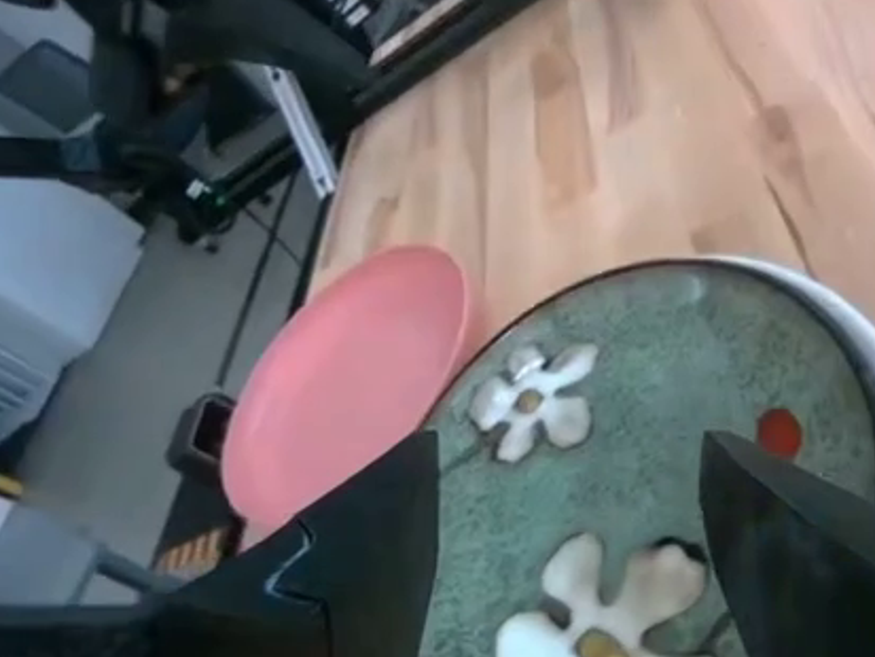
**Question:** Which is true of the pink plate at (x=367, y=352) compared with the flowered plate at (x=672, y=350): it is farther from the camera, or it is closer to the camera?
**Answer:** farther

**Question:** Quick one: in the image, is the flowered plate at (x=672, y=350) right of the pink plate at (x=367, y=352) or left of it?
**Answer:** right

